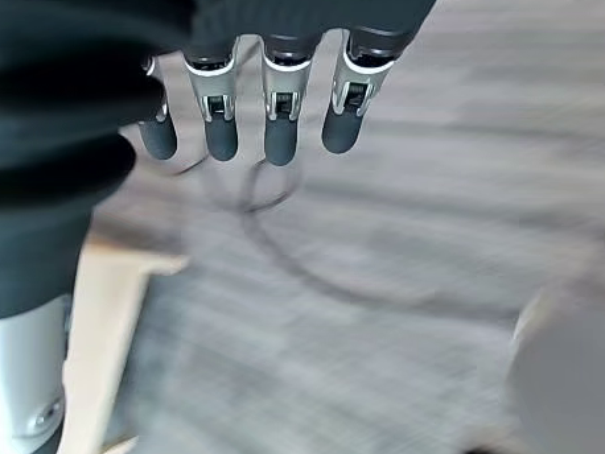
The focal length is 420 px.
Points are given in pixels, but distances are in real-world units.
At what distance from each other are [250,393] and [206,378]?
0.095 meters

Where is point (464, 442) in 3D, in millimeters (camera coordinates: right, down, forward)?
(210, 285, 566)

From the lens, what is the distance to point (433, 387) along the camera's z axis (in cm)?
59.7

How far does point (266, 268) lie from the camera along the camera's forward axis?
74.6 centimetres

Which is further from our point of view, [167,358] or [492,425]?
[167,358]

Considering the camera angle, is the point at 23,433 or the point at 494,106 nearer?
the point at 23,433

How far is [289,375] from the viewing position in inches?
26.82

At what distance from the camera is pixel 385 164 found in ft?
2.320

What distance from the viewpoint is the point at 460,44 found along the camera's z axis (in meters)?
0.710

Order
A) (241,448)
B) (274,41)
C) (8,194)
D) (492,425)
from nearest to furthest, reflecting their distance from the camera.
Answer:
(8,194) → (274,41) → (492,425) → (241,448)

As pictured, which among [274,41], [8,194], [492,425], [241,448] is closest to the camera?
[8,194]

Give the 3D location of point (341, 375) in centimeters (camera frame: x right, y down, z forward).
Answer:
(6.0, 23.2, 65.0)

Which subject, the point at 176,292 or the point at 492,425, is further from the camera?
the point at 176,292

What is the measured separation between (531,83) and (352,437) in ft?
1.882

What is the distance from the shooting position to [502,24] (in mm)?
694

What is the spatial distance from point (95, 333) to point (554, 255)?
25.98 inches

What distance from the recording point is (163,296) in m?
0.820

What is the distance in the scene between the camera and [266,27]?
83 millimetres

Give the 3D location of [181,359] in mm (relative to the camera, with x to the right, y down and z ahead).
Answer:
(-233, 257, 769)

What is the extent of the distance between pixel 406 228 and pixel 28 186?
651mm

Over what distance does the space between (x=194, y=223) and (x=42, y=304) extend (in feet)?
2.626

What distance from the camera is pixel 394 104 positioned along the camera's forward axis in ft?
2.390

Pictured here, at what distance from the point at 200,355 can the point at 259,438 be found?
183 millimetres
